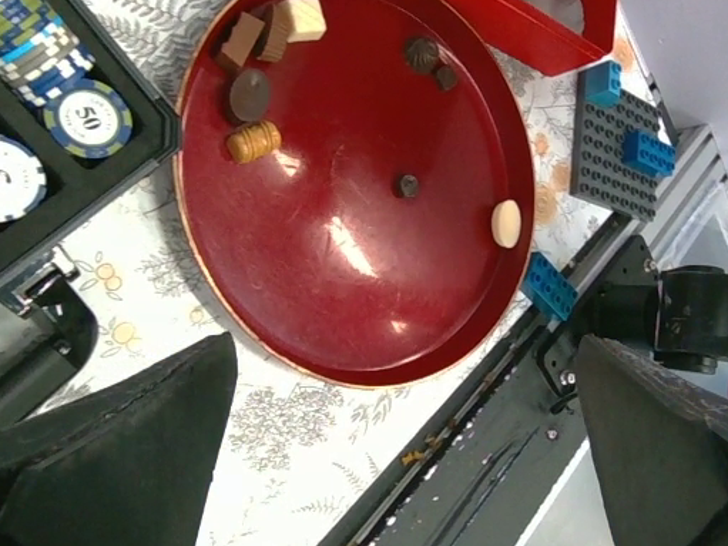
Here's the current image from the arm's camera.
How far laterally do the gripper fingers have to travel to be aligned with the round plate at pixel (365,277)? Left 35 millimeters.
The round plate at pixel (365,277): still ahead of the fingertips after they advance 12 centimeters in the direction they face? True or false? True.
